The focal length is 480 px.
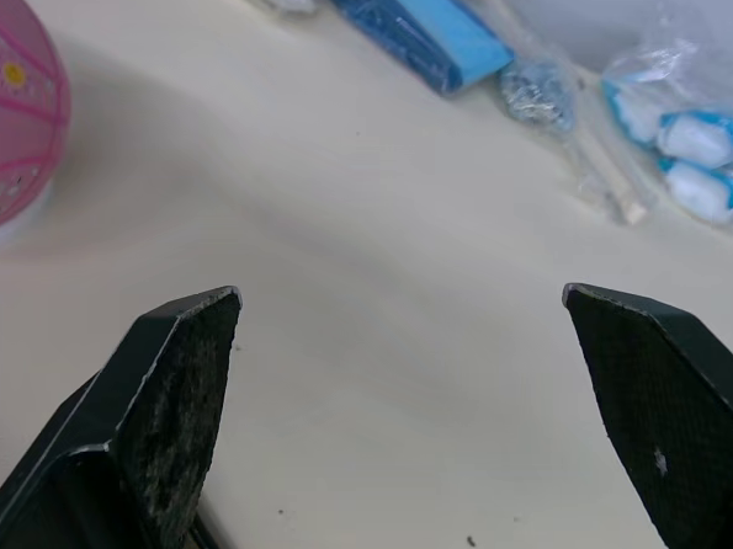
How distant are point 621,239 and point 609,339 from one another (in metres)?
0.392

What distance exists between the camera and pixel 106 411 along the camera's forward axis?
5.7 cm

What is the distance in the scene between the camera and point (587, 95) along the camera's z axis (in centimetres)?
50.6

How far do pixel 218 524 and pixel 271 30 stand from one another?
0.472m

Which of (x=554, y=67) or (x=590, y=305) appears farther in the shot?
(x=554, y=67)

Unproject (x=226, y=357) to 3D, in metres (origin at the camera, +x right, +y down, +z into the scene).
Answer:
(-0.028, 0.016, 0.093)

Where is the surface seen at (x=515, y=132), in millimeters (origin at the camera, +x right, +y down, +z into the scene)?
(151, -145, 489)

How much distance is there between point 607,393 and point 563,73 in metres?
0.502

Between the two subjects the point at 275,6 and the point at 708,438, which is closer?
the point at 708,438

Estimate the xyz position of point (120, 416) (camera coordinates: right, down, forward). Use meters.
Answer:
(-0.029, 0.017, 0.056)

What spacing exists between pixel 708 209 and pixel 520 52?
24.4 centimetres

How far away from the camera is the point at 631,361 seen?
8.0 cm

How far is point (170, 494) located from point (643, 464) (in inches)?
2.85

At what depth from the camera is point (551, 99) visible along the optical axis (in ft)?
1.564

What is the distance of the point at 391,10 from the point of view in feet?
1.638

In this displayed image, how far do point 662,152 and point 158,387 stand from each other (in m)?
0.547

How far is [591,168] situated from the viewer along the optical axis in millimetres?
453

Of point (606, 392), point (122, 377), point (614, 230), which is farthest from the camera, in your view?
point (614, 230)

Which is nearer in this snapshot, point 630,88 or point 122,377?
point 122,377

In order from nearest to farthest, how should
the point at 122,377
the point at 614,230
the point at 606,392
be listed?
1. the point at 122,377
2. the point at 606,392
3. the point at 614,230

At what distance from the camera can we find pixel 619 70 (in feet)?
1.743

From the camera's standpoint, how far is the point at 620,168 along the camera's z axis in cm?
45.7

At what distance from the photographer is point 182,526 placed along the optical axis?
70 millimetres
